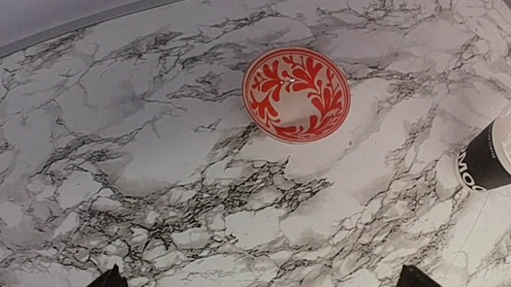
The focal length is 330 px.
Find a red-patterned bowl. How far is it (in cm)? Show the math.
Position in the image: (296, 90)
Endpoints: (243, 95), (350, 95)
Apparent size = 350 − 243 = 107 px
Actual size ≈ 11.4 cm
Depth = focal length × actual size / apparent size = 330 × 11.4 / 107 = 35.2 cm
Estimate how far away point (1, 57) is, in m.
0.404
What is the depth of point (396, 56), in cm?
44.3
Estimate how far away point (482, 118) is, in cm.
41.0
